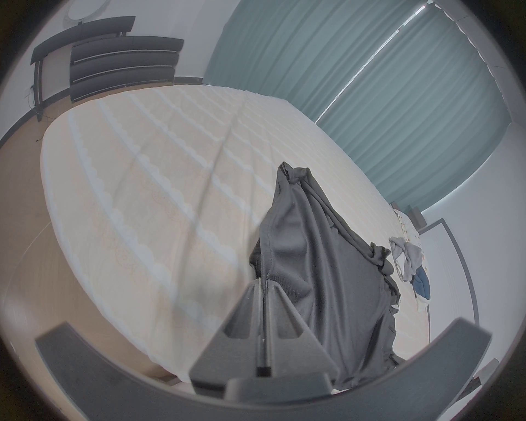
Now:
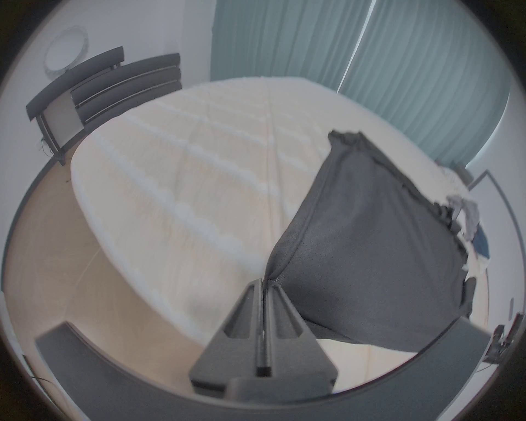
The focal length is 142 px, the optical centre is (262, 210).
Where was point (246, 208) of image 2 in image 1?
[164, 226]
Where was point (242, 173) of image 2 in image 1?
[172, 193]
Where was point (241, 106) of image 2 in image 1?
[204, 121]
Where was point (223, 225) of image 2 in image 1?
[142, 236]
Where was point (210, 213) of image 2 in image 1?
[135, 223]
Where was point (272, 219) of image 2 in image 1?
[183, 239]
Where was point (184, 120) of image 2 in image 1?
[145, 125]
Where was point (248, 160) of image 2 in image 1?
[182, 181]
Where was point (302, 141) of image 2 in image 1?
[244, 169]
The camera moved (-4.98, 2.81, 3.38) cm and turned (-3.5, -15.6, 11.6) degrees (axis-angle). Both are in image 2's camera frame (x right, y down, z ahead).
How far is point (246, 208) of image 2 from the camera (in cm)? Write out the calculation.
In image 1: (164, 226)
Lens distortion: too large to triangulate
Depth ≈ 13.6 cm
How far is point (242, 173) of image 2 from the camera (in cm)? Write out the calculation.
In image 1: (172, 193)
Lens distortion: too large to triangulate
Depth ≈ 16.0 cm
